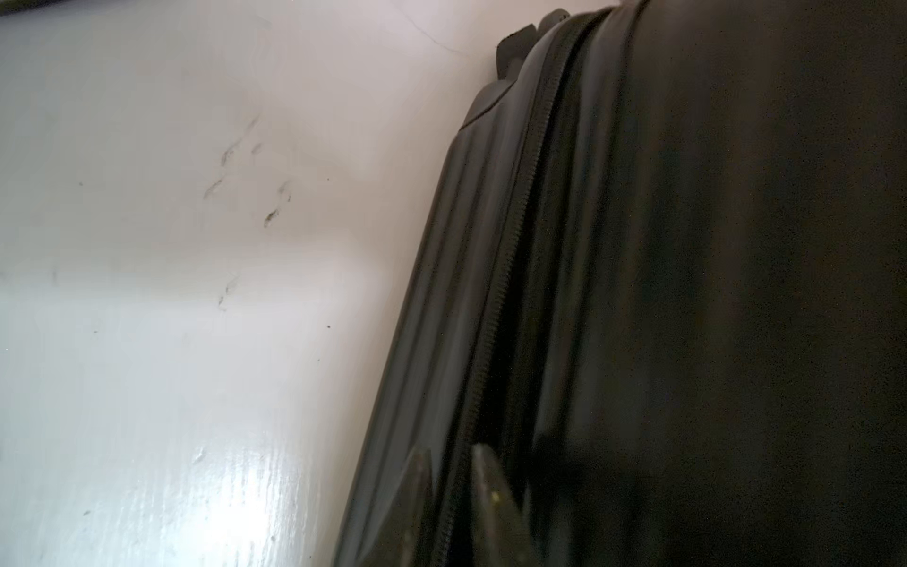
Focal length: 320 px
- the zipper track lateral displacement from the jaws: right: 1.6 inches
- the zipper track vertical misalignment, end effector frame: up: 4.1 inches
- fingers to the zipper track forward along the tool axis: 3.1 inches
